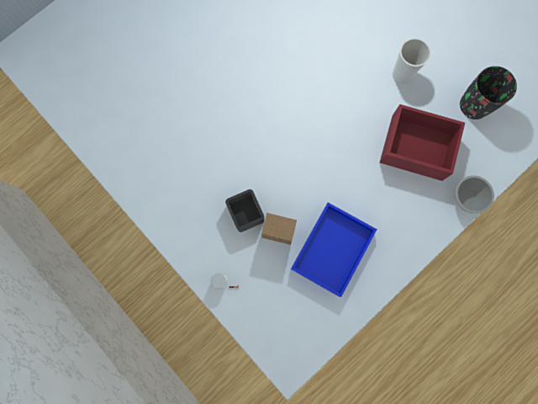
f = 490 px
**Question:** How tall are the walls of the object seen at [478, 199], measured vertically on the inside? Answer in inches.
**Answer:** 1.7

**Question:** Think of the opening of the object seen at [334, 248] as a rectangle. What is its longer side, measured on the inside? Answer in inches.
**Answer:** 6.2

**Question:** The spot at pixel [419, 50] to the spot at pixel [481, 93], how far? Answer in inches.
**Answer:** 7.6

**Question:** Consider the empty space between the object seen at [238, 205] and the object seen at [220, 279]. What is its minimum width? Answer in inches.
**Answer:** 4.0

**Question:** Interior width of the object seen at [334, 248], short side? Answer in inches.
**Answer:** 4.4

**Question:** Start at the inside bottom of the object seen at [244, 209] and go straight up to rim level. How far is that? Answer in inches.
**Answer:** 1.6

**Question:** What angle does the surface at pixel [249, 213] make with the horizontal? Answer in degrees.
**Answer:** 0

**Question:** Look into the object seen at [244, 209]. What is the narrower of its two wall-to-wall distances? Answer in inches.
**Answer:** 2.1

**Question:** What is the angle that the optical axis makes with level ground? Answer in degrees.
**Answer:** 79

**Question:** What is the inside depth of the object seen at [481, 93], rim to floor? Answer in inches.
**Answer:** 4.4

